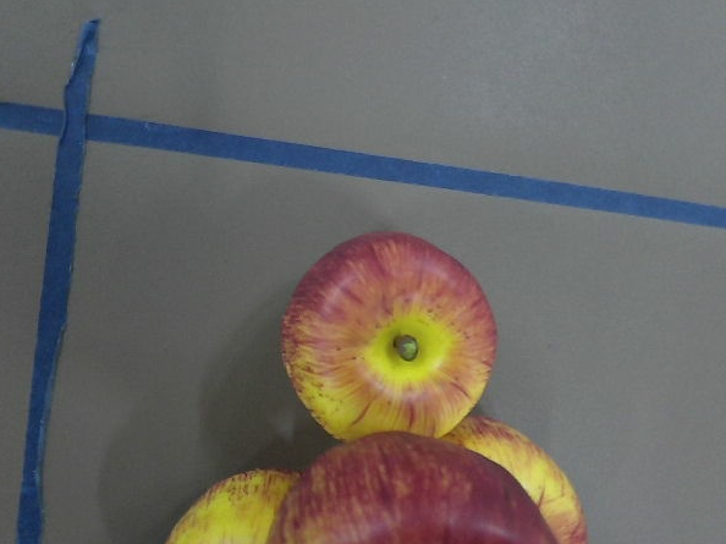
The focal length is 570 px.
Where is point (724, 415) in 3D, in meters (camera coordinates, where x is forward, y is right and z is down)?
(0.260, 0.166, 0.066)

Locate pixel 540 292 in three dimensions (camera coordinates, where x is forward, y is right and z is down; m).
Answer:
(0.241, 0.076, 0.009)

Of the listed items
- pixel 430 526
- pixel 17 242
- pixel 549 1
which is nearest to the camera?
pixel 430 526

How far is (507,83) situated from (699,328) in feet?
0.461

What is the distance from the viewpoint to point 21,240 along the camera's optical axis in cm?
20.6

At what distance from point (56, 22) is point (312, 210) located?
0.115 meters

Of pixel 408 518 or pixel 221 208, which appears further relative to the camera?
pixel 221 208

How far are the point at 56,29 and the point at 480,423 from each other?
0.685 feet

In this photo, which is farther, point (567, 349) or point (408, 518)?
point (567, 349)

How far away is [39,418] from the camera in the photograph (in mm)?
207

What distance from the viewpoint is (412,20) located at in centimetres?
23.0

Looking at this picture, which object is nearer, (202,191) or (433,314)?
(433,314)

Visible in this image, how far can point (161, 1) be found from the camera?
0.698 feet

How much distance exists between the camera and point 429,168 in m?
0.230

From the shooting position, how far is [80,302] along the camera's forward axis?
0.209 m

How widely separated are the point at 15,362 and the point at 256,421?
0.294ft

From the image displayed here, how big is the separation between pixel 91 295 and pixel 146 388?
0.040 m

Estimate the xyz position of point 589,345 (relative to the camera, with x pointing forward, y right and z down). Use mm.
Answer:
(246, 98, 32)

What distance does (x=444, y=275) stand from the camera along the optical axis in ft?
0.576

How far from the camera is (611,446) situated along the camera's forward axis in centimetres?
24.9

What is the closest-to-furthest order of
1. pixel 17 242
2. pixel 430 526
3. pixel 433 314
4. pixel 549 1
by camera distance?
pixel 430 526 → pixel 433 314 → pixel 17 242 → pixel 549 1

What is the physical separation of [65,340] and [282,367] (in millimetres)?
80

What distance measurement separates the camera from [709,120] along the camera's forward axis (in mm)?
255
